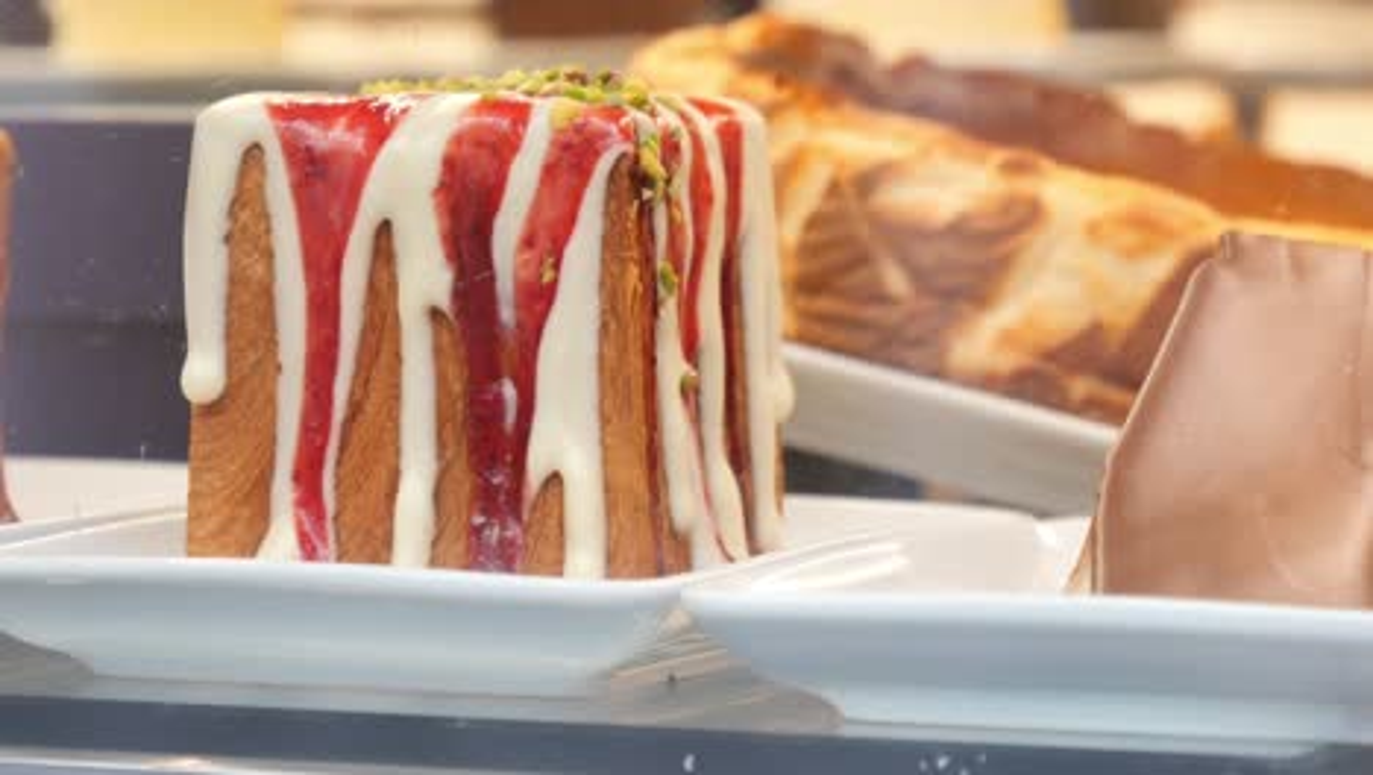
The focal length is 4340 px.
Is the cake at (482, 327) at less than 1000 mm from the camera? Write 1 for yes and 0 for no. 1
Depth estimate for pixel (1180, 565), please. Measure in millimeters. 630 mm
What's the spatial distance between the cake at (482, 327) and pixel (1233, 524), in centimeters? 13.1 cm
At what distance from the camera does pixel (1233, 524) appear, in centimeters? 63.0 cm
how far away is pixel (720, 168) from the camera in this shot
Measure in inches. 29.7 in
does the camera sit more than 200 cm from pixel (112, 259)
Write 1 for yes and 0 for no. 0
